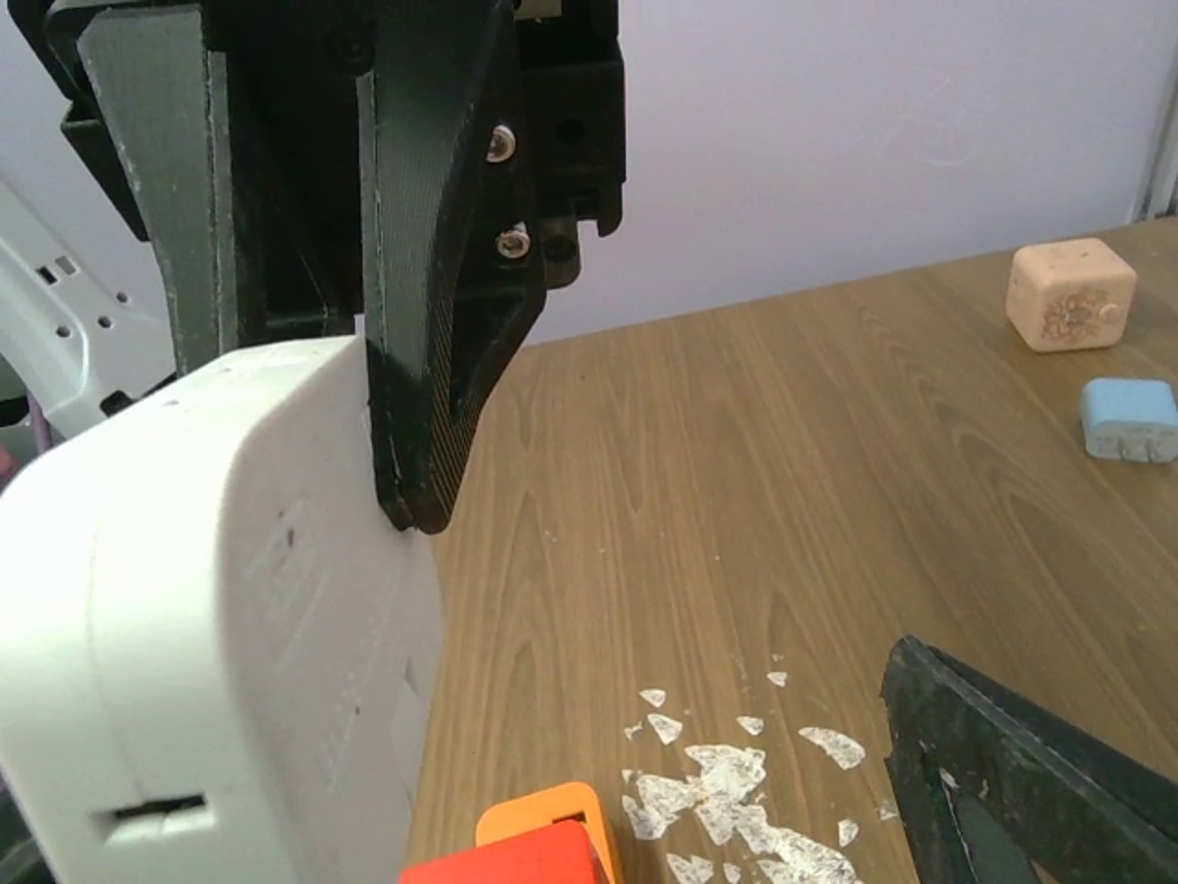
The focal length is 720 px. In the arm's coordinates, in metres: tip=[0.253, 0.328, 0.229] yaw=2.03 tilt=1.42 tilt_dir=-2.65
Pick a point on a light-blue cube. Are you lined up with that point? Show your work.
Light-blue cube: at (1131, 415)
Spot straight below the gripper: below the image
Offset right in the image ≈ 0.267 m
Offset up in the image ≈ 0.269 m
Image right, in the arm's axes = (cos(yaw), sin(yaw)) = (cos(2.03), sin(2.03)) = (-0.443, 0.896)
Image up, in the arm's axes = (-sin(yaw), cos(yaw)) = (-0.896, -0.443)
Move = offset right × image right + offset up × image up = 0.267 × (-0.443, 0.896) + 0.269 × (-0.896, -0.443) = (-0.359, 0.120) m
Target = tip + move = (0.253, 0.328) + (-0.359, 0.120) = (-0.106, 0.448) m
Distance to move = √((-0.359)² + 0.120²) = 0.379 m
Lined up (within 0.02 m)? 0.379 ≥ 0.02, so no
